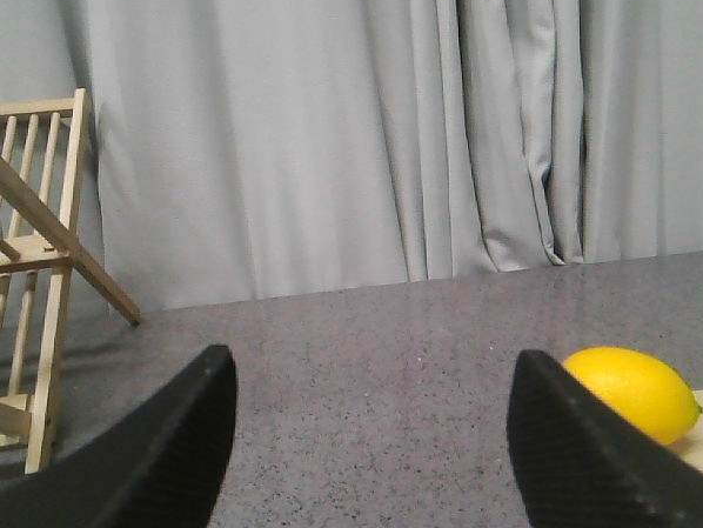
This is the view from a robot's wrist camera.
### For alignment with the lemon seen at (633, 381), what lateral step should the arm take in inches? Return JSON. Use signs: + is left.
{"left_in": -6.3}

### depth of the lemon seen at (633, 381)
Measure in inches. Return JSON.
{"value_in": 14.1}

